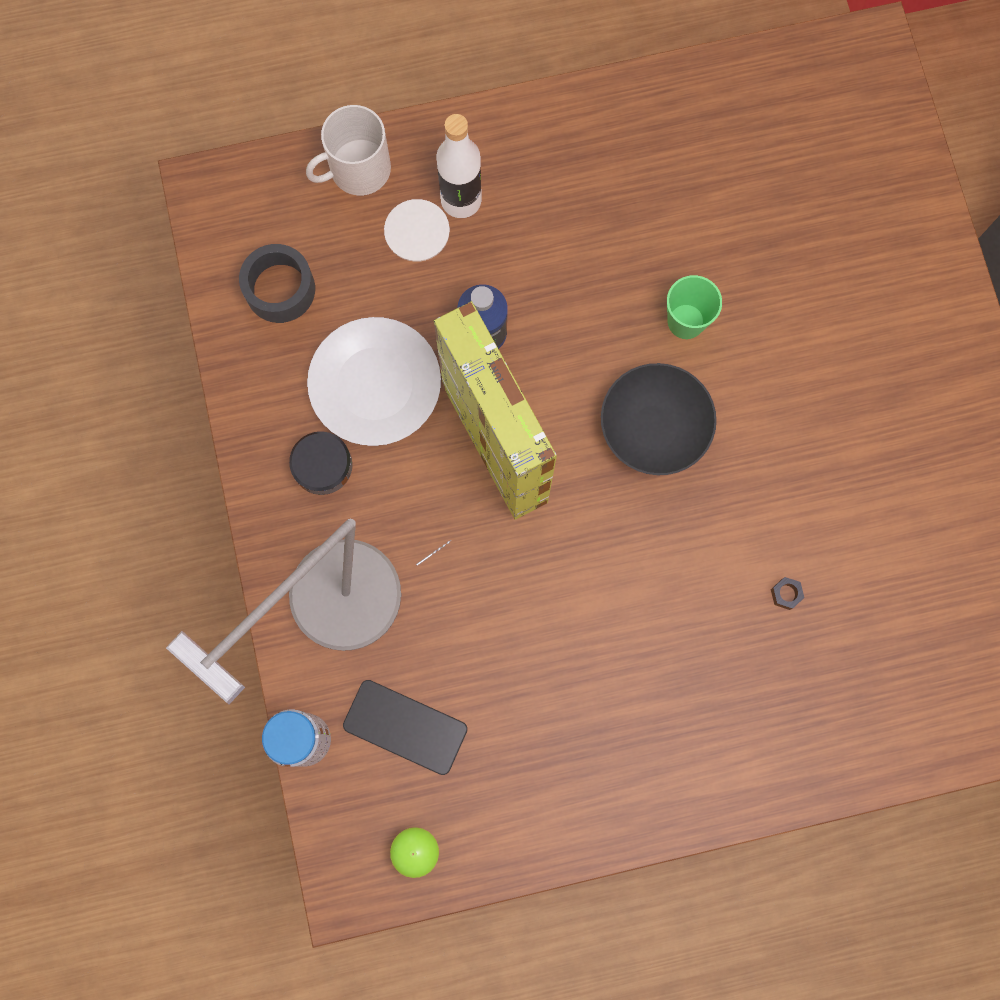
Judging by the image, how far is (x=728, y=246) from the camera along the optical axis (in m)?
1.931

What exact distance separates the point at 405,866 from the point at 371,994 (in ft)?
2.923

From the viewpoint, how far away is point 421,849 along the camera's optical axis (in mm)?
1707

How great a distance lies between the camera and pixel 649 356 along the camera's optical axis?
6.226ft

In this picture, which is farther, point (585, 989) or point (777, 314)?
point (585, 989)

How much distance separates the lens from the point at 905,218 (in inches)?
76.35

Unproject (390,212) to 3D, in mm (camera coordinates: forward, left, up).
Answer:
(1936, 161, 421)

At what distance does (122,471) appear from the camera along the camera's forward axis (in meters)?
2.662

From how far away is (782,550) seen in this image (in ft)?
6.045

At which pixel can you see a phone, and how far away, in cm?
(405, 727), 178.6 cm

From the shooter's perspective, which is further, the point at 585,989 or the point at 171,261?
the point at 171,261

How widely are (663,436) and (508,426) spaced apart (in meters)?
0.369

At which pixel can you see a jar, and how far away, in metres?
(296, 738), 1.644 metres

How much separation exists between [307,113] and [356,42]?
0.637ft

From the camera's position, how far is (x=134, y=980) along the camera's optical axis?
8.107 feet

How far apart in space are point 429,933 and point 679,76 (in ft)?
5.214

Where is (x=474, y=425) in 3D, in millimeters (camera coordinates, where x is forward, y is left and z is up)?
(1744, 34, 98)

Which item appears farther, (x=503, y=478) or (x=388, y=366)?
(x=388, y=366)

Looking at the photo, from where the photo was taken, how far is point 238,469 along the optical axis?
6.118 feet
